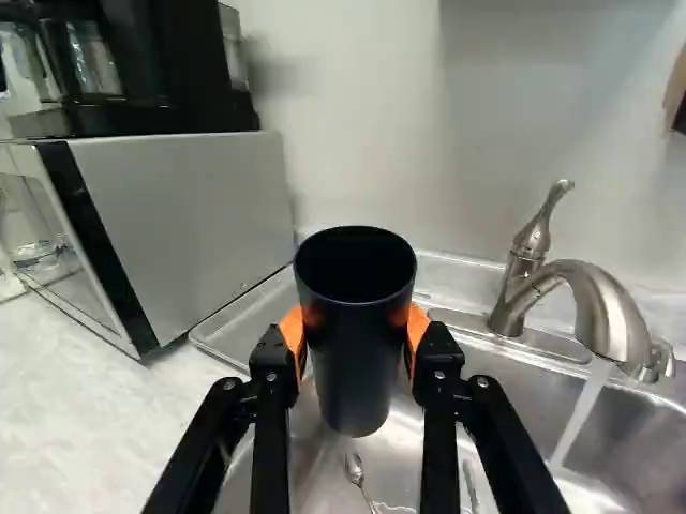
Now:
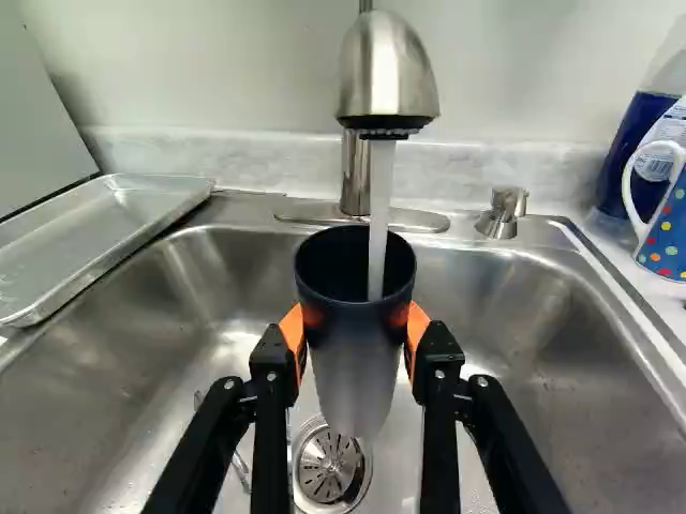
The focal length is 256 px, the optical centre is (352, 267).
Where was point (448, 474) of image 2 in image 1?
on the gripper
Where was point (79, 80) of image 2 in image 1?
[301, 198]
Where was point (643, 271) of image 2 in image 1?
out of view
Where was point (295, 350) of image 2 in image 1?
on the gripper
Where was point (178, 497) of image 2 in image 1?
on the gripper
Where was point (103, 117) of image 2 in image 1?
[311, 221]
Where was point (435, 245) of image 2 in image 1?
[578, 377]
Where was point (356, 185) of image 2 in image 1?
[511, 315]
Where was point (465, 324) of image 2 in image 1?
[597, 453]
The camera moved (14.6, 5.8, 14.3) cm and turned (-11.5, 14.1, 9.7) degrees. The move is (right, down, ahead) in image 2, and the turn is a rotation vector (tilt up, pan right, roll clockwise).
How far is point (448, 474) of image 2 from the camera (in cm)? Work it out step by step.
In image 1: it moves with the camera, so can't triangulate
Depth by eye ≈ 8.5 cm
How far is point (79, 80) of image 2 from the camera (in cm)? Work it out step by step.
In image 1: (301, 198)
Lens distortion: too large to triangulate
Depth by eye ≈ 41.8 cm
